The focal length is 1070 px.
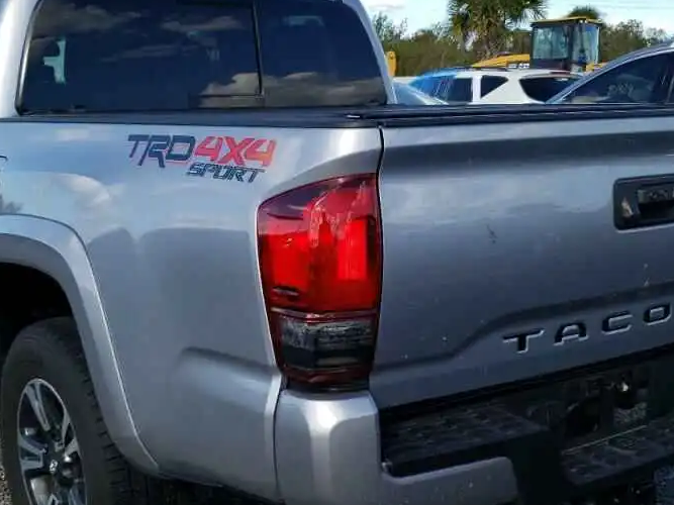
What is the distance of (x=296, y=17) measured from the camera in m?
4.28

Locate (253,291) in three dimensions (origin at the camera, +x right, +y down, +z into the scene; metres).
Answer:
(-0.18, 0.08, 2.29)

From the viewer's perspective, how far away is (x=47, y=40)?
3655 millimetres

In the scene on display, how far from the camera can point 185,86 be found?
386cm

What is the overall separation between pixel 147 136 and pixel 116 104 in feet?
3.62

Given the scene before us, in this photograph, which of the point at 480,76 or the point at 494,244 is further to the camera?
the point at 480,76

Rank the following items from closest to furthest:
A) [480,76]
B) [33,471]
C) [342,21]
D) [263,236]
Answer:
[263,236], [33,471], [342,21], [480,76]

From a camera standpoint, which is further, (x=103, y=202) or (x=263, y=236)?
(x=103, y=202)

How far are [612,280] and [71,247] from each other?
54.8 inches

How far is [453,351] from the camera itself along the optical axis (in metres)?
2.41

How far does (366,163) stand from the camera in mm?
2206

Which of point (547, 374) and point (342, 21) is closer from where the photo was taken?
point (547, 374)

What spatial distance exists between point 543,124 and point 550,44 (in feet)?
96.8

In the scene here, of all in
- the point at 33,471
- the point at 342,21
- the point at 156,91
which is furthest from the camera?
the point at 342,21

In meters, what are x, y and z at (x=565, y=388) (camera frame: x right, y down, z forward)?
(0.57, 0.34, 2.68)

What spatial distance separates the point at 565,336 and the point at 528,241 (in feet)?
0.99

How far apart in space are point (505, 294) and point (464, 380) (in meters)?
0.22

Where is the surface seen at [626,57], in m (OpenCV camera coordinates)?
(2.33, -1.57, 8.79)

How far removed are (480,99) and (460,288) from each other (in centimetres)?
1605

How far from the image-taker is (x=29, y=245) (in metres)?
2.99

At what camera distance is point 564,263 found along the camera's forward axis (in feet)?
8.35

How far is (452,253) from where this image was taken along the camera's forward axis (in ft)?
7.68

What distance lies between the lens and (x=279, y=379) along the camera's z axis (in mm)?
2285
